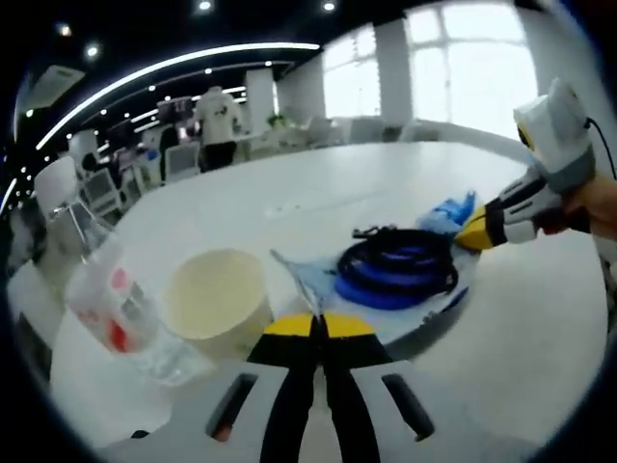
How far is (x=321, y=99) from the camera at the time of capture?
3.935m

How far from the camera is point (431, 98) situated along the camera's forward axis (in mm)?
1892

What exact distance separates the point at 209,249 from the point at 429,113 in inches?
109.08

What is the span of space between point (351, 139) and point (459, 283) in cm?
226.0

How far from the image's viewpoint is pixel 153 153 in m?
3.551

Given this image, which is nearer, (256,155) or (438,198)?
(438,198)

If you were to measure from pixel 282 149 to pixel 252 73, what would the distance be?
3.250 metres

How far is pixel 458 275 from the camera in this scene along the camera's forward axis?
0.508 feet

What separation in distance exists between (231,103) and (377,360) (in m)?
2.607

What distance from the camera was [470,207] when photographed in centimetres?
26.6

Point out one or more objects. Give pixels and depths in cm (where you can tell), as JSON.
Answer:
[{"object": "coil", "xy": [394, 269], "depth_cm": 16.5}, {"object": "plastic bottle", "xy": [116, 309]}, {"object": "paper cup", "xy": [216, 304], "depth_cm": 9.2}]

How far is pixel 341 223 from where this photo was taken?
0.306m

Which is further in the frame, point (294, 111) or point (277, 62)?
point (294, 111)

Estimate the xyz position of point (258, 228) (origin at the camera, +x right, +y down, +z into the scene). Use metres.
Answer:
(-0.090, 0.002, 0.312)

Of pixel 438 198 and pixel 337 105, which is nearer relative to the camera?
pixel 438 198

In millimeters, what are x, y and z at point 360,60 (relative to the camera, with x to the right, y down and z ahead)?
(732, -2805, 2561)

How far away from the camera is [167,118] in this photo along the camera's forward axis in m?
1.962

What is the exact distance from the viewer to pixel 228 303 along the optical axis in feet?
0.304
